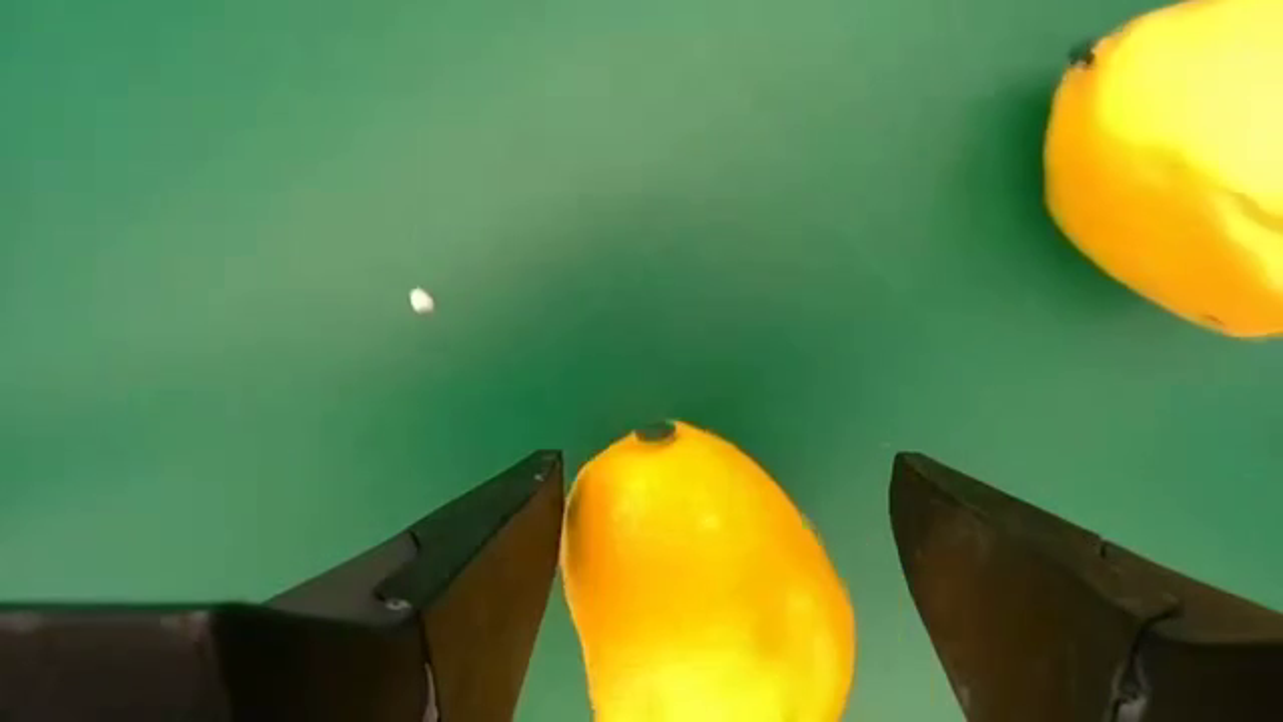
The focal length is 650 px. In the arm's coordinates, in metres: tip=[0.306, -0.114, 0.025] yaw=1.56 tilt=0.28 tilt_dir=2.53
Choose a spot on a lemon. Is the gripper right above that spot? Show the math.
Lemon: at (700, 572)
Spot straight below the gripper: (707, 481)
Error right in the picture ≈ -0.004 m
Error up in the picture ≈ -0.012 m
Picture right, in the arm's axes = (cos(yaw), sin(yaw)) = (cos(1.56), sin(1.56)) = (0.011, 1.000)
Picture up, in the arm's axes = (-sin(yaw), cos(yaw)) = (-1.000, 0.011)
Move = error right × picture right + error up × picture up = -0.004 × (0.011, 1.000) + (-0.012) × (-1.000, 0.011) = (0.012, -0.004) m
Target = tip + move = (0.306, -0.114) + (0.012, -0.004) = (0.318, -0.118) m
Distance to move = √(0.012² + (-0.004)²) = 0.013 m
Lined up (within 0.02 m)? 0.013 < 0.02, so yes
